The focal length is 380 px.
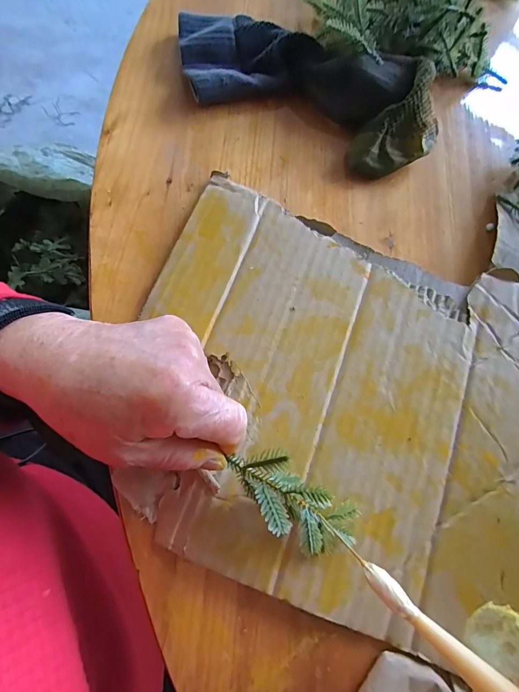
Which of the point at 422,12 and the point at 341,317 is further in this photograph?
the point at 422,12

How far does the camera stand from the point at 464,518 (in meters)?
0.230

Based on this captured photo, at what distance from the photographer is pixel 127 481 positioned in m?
0.216

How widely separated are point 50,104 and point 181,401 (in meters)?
1.495

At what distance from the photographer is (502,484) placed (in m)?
0.235

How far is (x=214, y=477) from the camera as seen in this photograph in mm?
220

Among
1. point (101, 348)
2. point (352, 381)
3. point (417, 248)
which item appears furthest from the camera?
point (417, 248)

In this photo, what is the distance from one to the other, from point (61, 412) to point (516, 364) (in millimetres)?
273

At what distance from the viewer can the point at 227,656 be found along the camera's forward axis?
20.3 centimetres

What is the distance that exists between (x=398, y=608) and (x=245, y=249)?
217 millimetres

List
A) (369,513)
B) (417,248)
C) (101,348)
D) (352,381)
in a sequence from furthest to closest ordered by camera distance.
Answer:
(417,248), (352,381), (369,513), (101,348)

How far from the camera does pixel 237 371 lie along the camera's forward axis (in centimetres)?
24.0

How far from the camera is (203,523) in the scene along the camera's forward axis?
21.3cm

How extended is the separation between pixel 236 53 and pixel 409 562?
0.391 meters

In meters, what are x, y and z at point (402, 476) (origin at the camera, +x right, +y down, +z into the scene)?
(0.084, 0.076, 0.231)

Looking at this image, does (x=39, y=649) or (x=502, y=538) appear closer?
(x=39, y=649)

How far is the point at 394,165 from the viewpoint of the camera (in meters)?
0.298

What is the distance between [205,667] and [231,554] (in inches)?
2.11

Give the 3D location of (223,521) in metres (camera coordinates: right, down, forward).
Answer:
(-0.020, 0.097, 0.215)

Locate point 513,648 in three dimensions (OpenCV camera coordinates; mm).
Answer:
(98, 117, 156)

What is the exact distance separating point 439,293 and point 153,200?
21.9 centimetres

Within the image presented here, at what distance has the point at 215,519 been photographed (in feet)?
0.703
